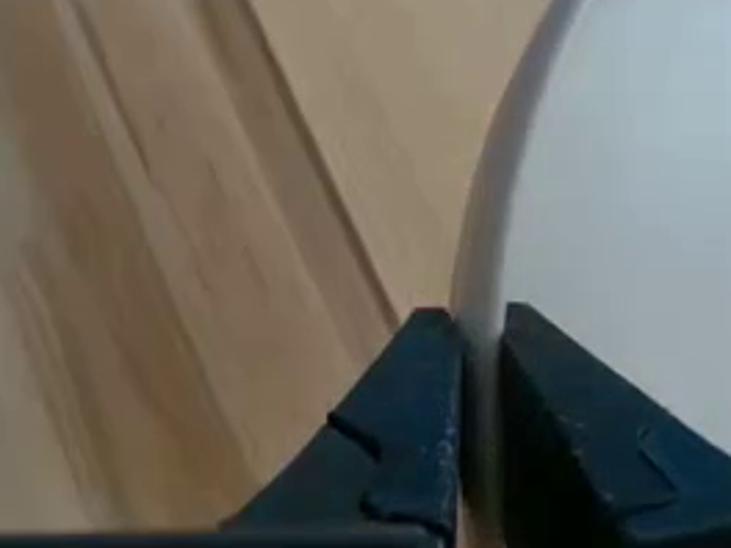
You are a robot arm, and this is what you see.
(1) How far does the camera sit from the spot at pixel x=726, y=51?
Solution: 14.0 cm.
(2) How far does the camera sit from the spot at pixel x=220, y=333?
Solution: 39.0 cm.
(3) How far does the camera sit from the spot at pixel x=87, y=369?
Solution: 37.3 cm.
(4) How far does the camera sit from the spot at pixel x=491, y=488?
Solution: 9.5 cm.
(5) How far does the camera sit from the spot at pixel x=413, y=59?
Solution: 26.6 cm.
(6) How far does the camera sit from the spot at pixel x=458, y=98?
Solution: 26.9 cm.
